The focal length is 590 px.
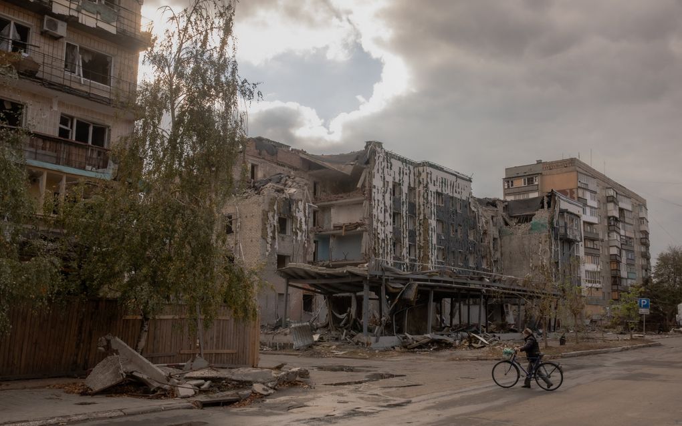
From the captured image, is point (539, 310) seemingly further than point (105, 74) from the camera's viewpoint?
Yes

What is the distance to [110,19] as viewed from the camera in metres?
24.8

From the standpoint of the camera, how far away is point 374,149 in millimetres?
50375

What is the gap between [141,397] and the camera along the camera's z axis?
12367 mm

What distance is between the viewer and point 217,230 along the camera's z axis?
15547 millimetres

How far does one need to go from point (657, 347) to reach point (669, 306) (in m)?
46.7

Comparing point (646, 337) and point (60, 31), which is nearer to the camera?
point (60, 31)

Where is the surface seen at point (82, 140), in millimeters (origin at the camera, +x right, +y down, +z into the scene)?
(-10715, -3008, 24359)

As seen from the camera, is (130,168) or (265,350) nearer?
(130,168)

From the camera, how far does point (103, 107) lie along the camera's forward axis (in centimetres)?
2428

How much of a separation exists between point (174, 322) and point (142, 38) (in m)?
14.3

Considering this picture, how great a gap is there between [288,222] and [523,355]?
2421 centimetres

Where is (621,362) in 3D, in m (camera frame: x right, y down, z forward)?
(11.62, 6.19, 24.34)

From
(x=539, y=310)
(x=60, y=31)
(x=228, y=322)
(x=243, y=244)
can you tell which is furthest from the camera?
(x=243, y=244)

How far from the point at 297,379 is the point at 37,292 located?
6.77 meters

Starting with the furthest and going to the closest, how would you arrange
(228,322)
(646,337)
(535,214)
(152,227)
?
(535,214) > (646,337) > (228,322) > (152,227)

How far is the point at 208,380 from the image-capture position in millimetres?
13469

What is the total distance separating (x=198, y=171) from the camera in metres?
15.3

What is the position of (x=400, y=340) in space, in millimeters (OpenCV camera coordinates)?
(3310, 7083, 32500)

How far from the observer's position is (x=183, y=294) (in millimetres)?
14727

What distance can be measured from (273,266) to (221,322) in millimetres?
25664

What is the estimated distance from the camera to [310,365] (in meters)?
22.8

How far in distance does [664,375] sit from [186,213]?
15.3 meters
